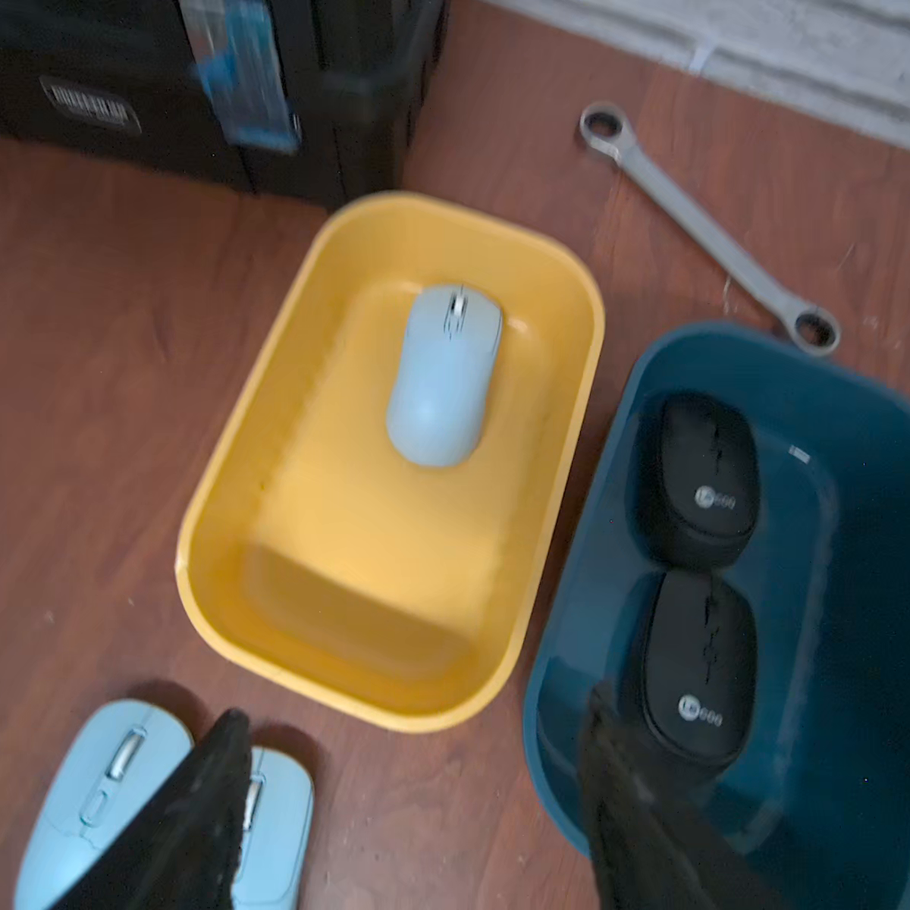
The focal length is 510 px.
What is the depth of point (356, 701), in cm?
21.7
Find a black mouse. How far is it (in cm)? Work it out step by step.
Pixel: (698, 491)
Edge pixels: (695, 568), (702, 393)
Size in pixels = √((702 − 695)² + (568 − 393)²) = 175 px
True size ≈ 9.5 cm
Distance = focal length × true size / size in pixels = 510 × 9.5 / 175 = 27.7 cm
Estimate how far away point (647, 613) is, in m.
0.273
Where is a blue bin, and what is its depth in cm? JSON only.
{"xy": [845, 573], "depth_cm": 28.5}
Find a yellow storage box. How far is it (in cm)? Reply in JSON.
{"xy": [360, 566], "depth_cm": 29.3}
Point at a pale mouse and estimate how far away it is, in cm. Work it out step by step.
Pixel: (456, 320)
Edge pixels: (425, 465), (462, 286)
Size in pixels = √((462 − 425)² + (465 − 286)²) = 183 px
True size ≈ 10.6 cm
Distance = focal length × true size / size in pixels = 510 × 10.6 / 183 = 29.5 cm
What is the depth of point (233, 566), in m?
0.279
